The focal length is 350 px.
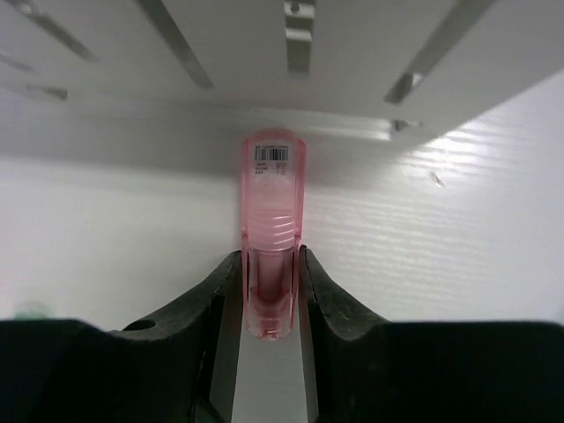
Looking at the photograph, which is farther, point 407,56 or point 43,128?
point 43,128

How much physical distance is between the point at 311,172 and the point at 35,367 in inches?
5.18

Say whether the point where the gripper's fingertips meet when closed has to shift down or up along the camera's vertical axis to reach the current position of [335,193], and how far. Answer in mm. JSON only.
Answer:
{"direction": "up", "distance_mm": 28}

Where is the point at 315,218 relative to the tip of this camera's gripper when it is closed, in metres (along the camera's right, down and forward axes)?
(0.019, -0.017, 0.005)

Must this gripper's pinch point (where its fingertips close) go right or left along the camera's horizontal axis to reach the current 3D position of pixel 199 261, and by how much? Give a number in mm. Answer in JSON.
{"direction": "left", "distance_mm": 32}

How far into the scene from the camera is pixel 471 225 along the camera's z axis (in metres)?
0.153

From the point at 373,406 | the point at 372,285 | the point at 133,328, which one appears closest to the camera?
the point at 373,406

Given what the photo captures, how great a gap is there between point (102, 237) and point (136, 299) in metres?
0.032

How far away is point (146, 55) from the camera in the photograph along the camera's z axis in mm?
102

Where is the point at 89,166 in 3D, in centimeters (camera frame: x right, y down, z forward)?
(-8.8, -2.2, 15.6)

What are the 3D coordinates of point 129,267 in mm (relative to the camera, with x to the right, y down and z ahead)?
(-69, 24, 155)

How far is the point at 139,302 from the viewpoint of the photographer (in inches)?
6.09

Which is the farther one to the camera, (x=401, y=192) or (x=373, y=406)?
(x=401, y=192)

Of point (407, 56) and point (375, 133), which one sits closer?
point (407, 56)

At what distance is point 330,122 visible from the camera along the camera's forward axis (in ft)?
0.505

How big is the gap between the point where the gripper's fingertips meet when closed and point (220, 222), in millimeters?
28

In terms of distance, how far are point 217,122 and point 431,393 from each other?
144mm

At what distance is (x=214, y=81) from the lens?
0.117m

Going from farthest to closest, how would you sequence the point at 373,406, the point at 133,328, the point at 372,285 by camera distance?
the point at 372,285, the point at 133,328, the point at 373,406

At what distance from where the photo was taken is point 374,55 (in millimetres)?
88

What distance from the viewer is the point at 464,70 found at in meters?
0.089

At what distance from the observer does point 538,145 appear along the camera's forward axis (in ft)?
0.501

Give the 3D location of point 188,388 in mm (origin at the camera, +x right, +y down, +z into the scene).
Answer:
(-17, 31, 61)

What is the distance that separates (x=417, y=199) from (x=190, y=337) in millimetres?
120

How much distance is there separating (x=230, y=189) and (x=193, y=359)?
0.323 ft

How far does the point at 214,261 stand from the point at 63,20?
0.100 metres

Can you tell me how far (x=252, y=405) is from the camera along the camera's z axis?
0.153m
